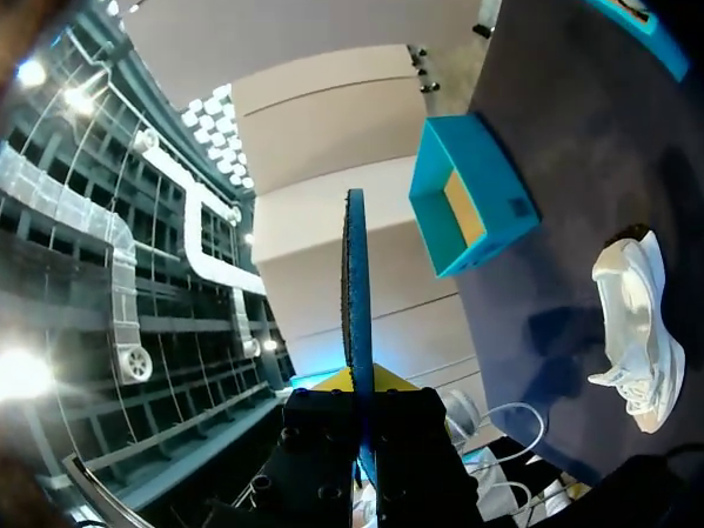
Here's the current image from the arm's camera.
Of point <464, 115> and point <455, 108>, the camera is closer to point <464, 115>.
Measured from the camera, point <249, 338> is 20.3 feet away.
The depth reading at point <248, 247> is 22.2 feet.
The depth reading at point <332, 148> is 6.8 feet.
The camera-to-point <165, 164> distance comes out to 13.2 feet.
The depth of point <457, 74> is 4.6 feet.
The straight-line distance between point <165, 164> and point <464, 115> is 19.7 feet.
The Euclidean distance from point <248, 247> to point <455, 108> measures 21.2 feet.
